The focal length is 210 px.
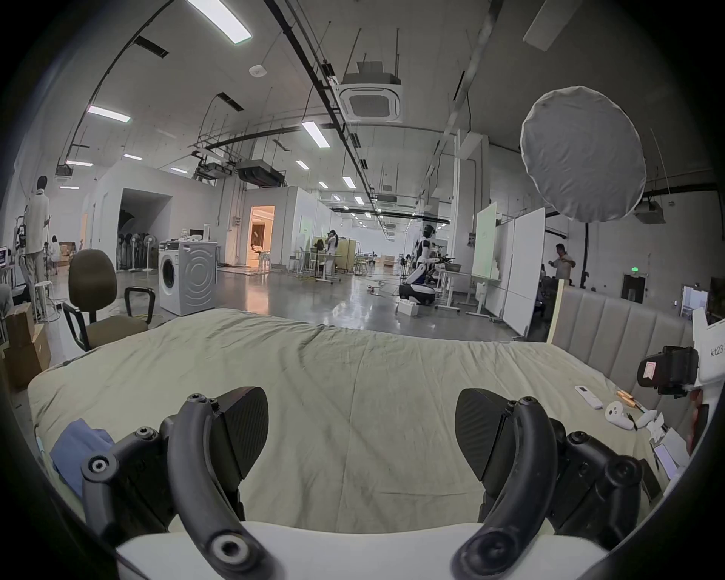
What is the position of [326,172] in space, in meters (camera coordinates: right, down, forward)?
(-1.361, -4.459, 7.257)

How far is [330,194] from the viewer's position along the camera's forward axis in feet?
25.512

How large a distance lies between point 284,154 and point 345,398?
8.138 metres

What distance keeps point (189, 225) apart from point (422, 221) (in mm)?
7902

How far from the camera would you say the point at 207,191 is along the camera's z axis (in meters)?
5.717

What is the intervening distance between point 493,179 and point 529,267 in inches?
191.28

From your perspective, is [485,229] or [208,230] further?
[485,229]

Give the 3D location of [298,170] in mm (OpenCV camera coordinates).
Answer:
(-2413, -4503, 7026)

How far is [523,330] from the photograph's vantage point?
2363 mm

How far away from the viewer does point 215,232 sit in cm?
621.9

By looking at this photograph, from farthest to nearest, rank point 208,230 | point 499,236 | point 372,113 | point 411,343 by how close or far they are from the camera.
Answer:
point 499,236 → point 372,113 → point 208,230 → point 411,343

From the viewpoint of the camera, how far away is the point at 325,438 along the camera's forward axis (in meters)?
0.355

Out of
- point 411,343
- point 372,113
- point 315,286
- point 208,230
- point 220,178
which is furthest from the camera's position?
point 220,178

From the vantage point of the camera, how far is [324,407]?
45.0 centimetres

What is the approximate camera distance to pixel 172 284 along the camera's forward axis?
1.793m

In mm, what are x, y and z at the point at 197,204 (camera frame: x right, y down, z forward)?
(-5534, -2895, 5413)

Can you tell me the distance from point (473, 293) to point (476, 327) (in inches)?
106.54

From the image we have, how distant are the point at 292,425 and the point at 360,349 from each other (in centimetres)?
45.2

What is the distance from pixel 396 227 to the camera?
7161mm

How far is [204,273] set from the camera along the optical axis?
83.10 inches

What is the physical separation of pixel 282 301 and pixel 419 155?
20.890 ft

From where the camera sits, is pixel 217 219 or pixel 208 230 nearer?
pixel 208 230

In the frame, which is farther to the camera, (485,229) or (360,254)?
(360,254)
